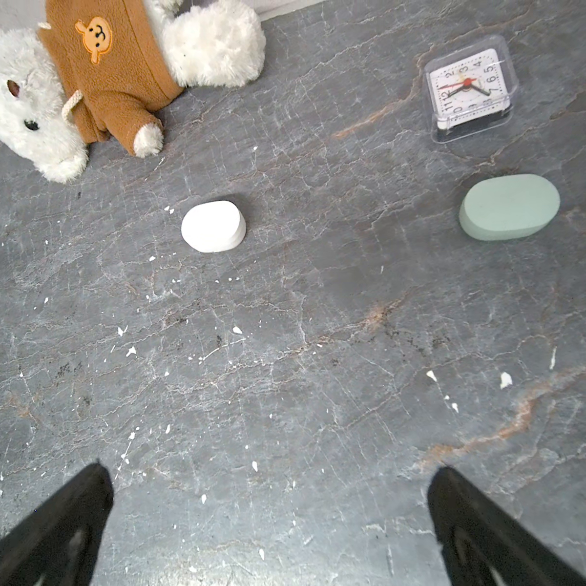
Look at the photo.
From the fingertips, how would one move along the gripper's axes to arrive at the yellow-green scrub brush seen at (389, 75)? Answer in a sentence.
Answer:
No yellow-green scrub brush in view, so I can't say.
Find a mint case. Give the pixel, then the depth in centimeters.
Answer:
(508, 204), 23.6cm
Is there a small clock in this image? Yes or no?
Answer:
yes
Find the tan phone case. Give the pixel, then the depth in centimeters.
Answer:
The camera can't see the tan phone case from here.
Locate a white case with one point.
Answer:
(214, 225)
